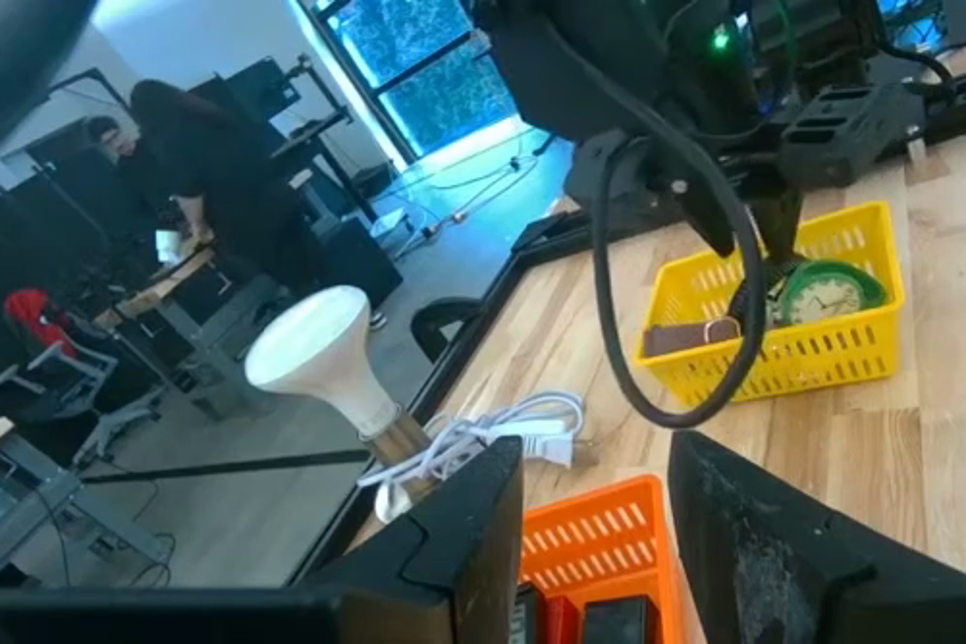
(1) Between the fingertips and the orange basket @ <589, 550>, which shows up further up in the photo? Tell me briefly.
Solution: In the photo, the fingertips appear further up.
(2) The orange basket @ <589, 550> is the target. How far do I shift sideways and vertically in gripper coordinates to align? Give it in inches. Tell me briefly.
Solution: Move 0.5 inches right and 6.2 inches down.
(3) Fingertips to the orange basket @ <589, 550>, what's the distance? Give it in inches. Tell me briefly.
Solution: Approximately 9.4 inches.
